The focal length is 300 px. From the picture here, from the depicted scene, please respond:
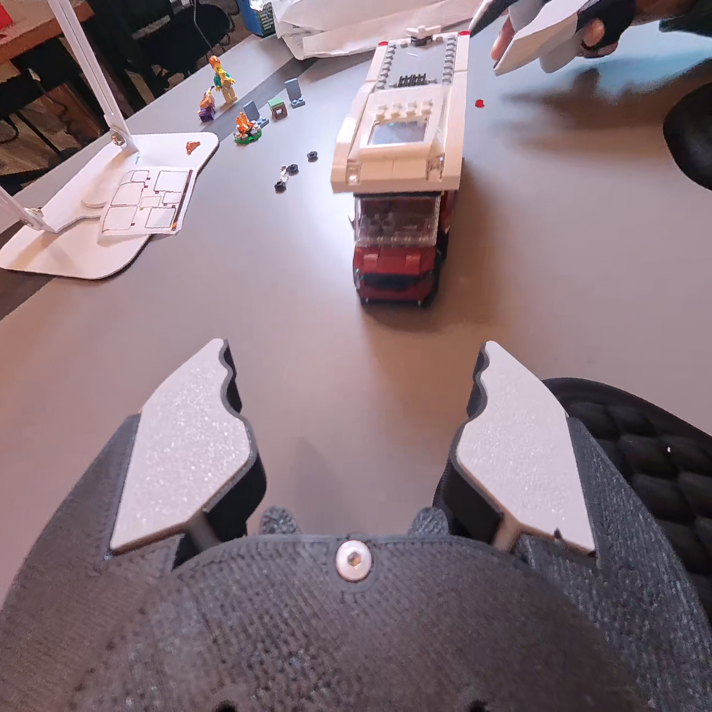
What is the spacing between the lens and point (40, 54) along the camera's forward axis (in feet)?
3.302

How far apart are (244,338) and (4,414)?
0.180 m

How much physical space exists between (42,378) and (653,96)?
55.7 cm

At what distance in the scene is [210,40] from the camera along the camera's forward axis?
1.574 meters

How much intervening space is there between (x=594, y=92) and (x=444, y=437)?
36.1cm

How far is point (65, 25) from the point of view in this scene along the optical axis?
259mm

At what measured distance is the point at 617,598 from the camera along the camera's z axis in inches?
1.94

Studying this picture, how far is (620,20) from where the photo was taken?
0.759 feet

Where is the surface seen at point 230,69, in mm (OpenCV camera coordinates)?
(-187, -429, 447)

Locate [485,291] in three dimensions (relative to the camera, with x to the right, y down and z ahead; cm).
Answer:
(8.7, -4.3, 19.9)

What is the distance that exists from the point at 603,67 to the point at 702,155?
0.173 m

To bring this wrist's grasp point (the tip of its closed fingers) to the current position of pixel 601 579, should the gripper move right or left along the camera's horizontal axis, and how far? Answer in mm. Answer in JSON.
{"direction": "right", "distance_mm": 43}

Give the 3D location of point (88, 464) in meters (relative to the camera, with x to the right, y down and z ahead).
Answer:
(-0.166, 0.068, 0.185)

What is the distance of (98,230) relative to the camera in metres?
0.296

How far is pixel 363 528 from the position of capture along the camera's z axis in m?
0.147

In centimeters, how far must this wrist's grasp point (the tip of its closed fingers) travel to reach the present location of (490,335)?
9.3

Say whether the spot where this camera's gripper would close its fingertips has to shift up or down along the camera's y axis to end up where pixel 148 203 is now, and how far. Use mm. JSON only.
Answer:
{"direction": "up", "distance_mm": 142}

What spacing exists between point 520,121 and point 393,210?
21.8 centimetres

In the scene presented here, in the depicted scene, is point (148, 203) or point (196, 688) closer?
point (196, 688)

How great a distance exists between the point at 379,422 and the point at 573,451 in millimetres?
105

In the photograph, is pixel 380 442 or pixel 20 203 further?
pixel 20 203

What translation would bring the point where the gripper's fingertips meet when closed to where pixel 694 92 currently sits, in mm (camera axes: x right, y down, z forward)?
(267, -199, 91)

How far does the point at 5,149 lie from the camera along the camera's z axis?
2243 millimetres

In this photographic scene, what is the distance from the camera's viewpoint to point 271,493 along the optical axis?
0.161m

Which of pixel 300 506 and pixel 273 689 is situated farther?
pixel 300 506

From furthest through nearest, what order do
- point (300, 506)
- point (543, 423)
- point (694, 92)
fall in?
point (694, 92) > point (300, 506) > point (543, 423)

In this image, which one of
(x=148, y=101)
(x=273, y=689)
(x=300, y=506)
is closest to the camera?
(x=273, y=689)
